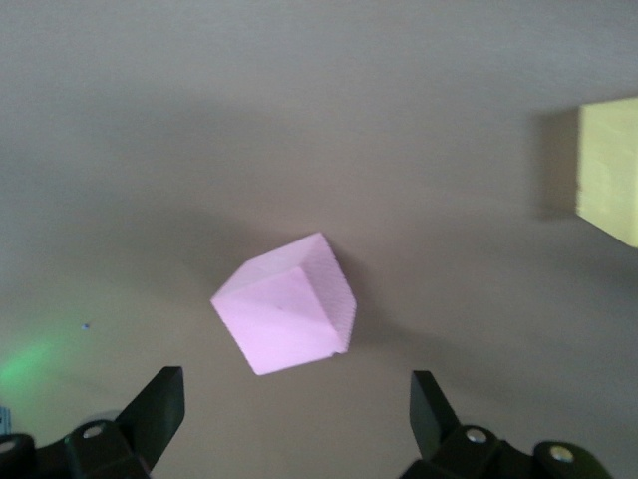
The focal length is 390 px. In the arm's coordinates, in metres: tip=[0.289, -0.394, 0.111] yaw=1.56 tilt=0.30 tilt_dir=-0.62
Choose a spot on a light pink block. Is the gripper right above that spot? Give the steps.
Light pink block: pixel (286, 306)
Going straight down, the gripper lands at: (323, 316)
Error right in the picture ≈ -0.021 m
Error up in the picture ≈ 0.005 m
Picture right, in the arm's axes = (cos(yaw), sin(yaw)) = (cos(1.56), sin(1.56)) = (0.011, 1.000)
Picture up, in the arm's axes = (-sin(yaw), cos(yaw)) = (-1.000, 0.011)
Move = error right · picture right + error up · picture up = -0.021 · (0.011, 1.000) + 0.005 · (-1.000, 0.011) = (-0.005, -0.021) m
Target = tip + move = (0.289, -0.394) + (-0.005, -0.021) = (0.284, -0.415) m
Length of the move = √((-0.005)² + (-0.021)²) = 0.022 m
Lined up (within 0.02 m)? 0.022 ≥ 0.02, so no
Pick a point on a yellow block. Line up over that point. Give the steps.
Yellow block: pixel (608, 142)
Going straight down, the gripper lands at: (323, 316)
Error right in the picture ≈ 0.143 m
Error up in the picture ≈ 0.095 m
Picture right, in the arm's axes = (cos(yaw), sin(yaw)) = (cos(1.56), sin(1.56)) = (0.011, 1.000)
Picture up, in the arm's axes = (-sin(yaw), cos(yaw)) = (-1.000, 0.011)
Move = error right · picture right + error up · picture up = 0.143 · (0.011, 1.000) + 0.095 · (-1.000, 0.011) = (-0.093, 0.144) m
Target = tip + move = (0.289, -0.394) + (-0.093, 0.144) = (0.196, -0.250) m
Length of the move = √((-0.093)² + 0.144²) = 0.171 m
Already lined up (within 0.02 m)? 0.171 ≥ 0.02, so no
